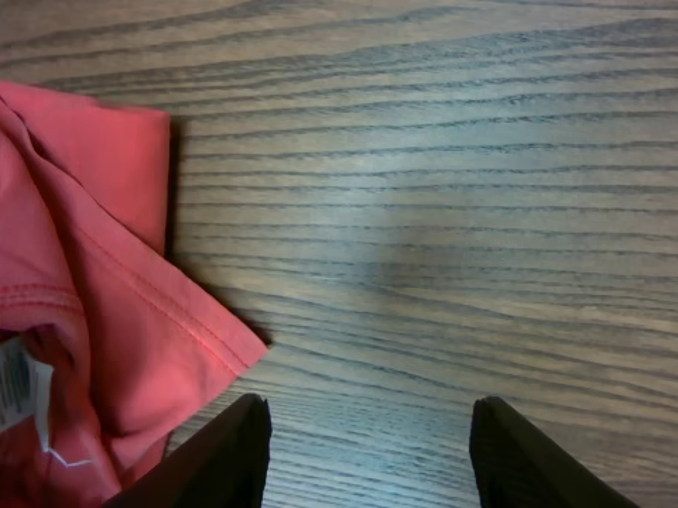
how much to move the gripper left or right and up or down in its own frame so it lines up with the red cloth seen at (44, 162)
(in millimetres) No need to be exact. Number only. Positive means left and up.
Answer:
[129, 29]
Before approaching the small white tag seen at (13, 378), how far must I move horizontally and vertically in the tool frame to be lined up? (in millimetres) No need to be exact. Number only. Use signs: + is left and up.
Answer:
[133, -43]
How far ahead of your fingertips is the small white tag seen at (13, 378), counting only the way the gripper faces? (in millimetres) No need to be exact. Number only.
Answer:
62
